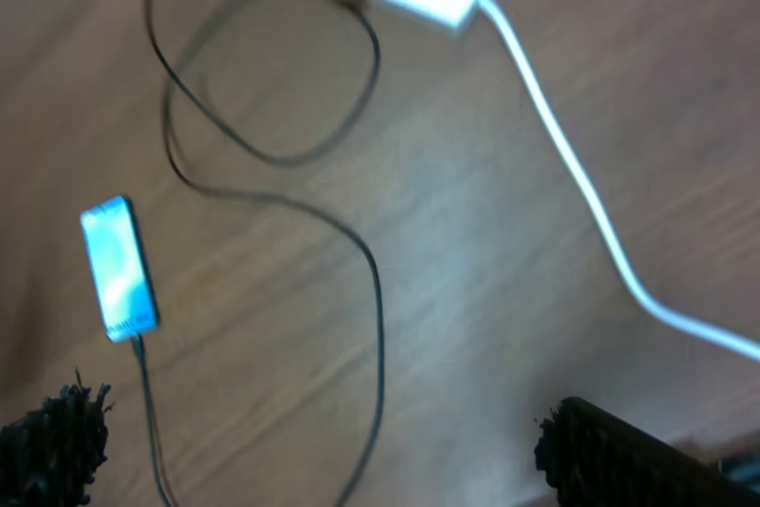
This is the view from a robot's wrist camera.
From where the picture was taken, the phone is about 53.6 centimeters away.
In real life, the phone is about 16.1 centimeters long.
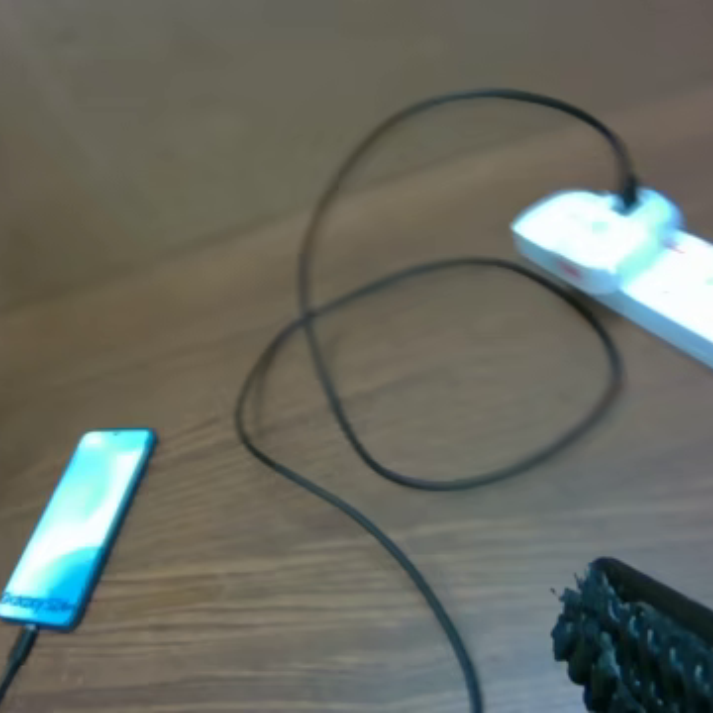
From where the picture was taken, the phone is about 44.1 centimeters away.
